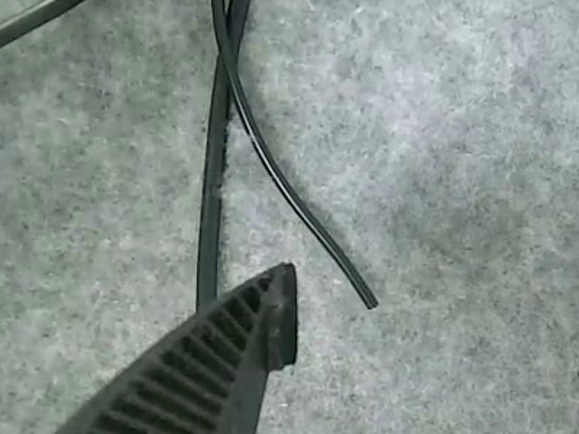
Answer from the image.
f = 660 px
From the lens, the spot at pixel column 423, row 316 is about 188 mm away.
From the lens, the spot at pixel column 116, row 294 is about 186 mm away.
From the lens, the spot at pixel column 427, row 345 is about 188 mm away.
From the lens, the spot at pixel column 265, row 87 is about 185 mm away.
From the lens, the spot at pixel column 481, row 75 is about 186 mm away.
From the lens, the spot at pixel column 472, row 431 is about 189 mm away.
